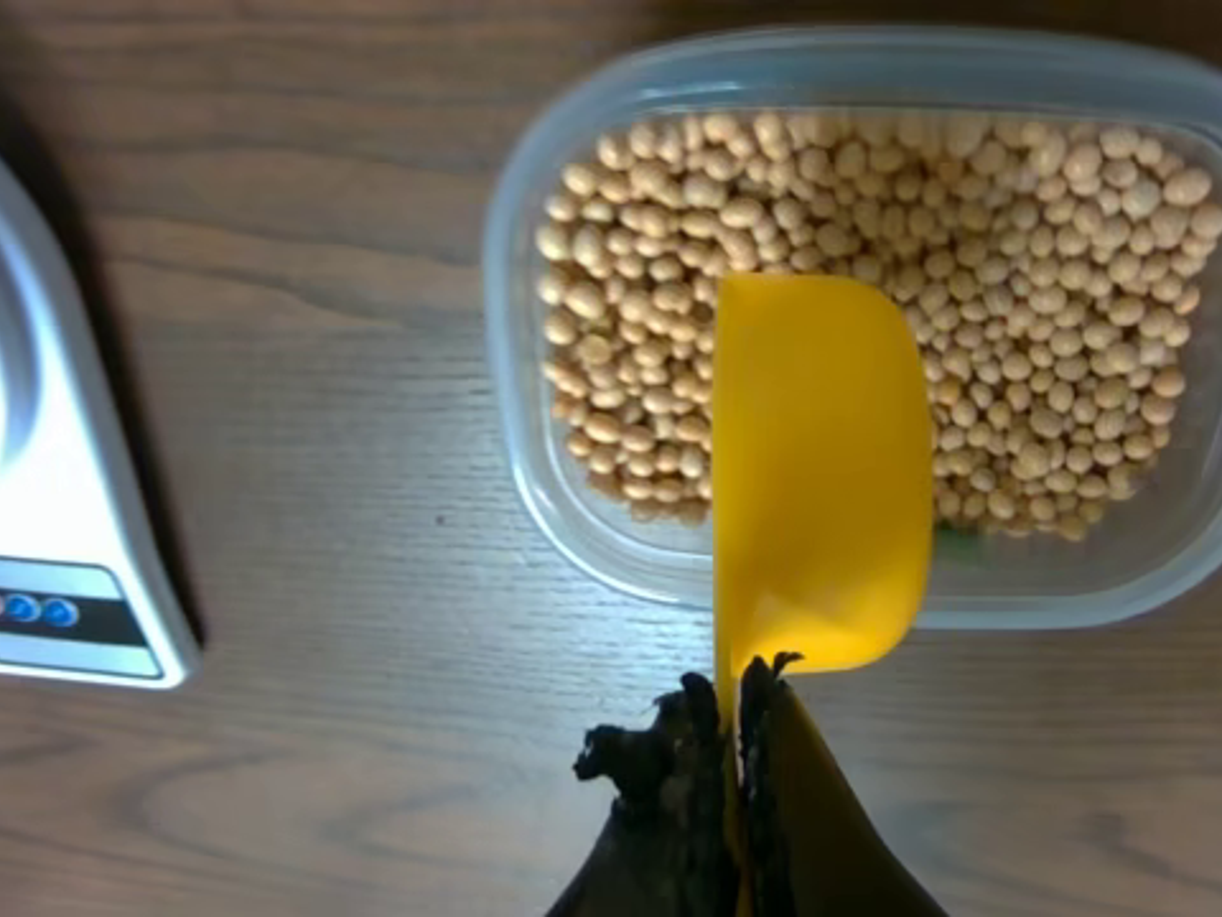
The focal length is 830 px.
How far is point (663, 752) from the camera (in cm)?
8.0
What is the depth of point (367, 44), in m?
0.212
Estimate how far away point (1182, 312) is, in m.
0.173
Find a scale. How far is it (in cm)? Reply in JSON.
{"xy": [36, 597], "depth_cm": 28.1}
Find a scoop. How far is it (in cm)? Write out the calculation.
Position in the image: (823, 431)
Opposite edges: (822, 278), (822, 671)
Size in the image = 671 − 278 = 393 px
True size ≈ 5.5 cm
Distance = focal length × true size ÷ size in the image = 830 × 5.5 ÷ 393 = 11.6 cm
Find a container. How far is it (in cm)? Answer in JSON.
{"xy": [1009, 582], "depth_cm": 18.7}
